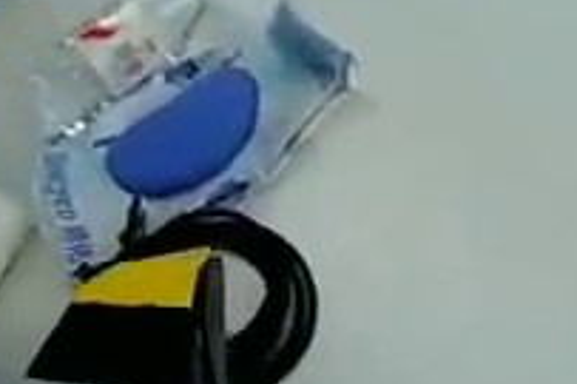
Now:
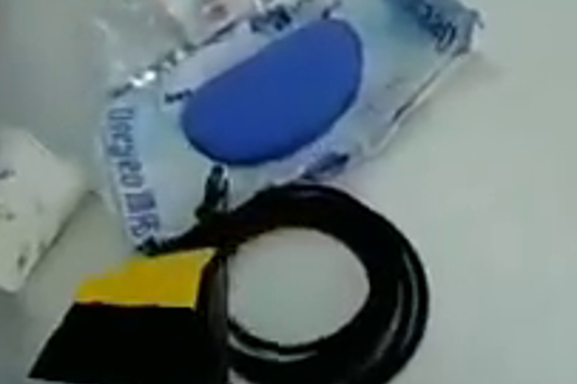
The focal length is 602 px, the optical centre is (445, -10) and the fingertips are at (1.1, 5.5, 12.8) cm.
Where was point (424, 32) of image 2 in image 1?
[310, 74]
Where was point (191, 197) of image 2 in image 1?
[115, 226]
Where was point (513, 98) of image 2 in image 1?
[392, 129]
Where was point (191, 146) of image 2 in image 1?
[114, 183]
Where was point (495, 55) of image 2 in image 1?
[373, 90]
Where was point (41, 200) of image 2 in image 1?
out of view
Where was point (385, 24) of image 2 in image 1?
[278, 69]
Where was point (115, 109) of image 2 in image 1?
[49, 154]
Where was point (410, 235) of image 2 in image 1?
[301, 250]
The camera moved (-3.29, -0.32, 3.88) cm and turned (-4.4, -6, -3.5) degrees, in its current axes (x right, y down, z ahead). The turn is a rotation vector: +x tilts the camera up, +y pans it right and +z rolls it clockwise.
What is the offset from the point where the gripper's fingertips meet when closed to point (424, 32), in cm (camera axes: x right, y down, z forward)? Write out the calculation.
Match in image 1: (310, 74)
Lens distortion: too large to triangulate
Depth by eye ≈ 30.7 cm
Right of the camera = (x − centre x) × depth / focal length = (424 − 445) × 30.7 / 602 = -1.1 cm
Down from the camera = (y − centre y) × depth / focal length = (32 − (-10)) × 30.7 / 602 = 2.1 cm
From the fingertips = (right, down, depth) − fingertips = (-1.1, 2.1, 30.7) − (1.1, 5.5, 12.8) = (-2.2, -3.4, 17.9) cm
Between the fingers? no
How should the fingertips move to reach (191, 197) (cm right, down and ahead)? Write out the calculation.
Match in image 1: (115, 226)
Lens distortion: too large to triangulate
Depth by eye ≈ 26.7 cm
Right of the camera ≈ -12.6 cm
Down from the camera ≈ 10.3 cm
From the fingertips = (right, down, depth) − fingertips = (-12.6, 10.3, 26.7) − (1.1, 5.5, 12.8) = (-13.7, 4.8, 13.9) cm
Between the fingers? no
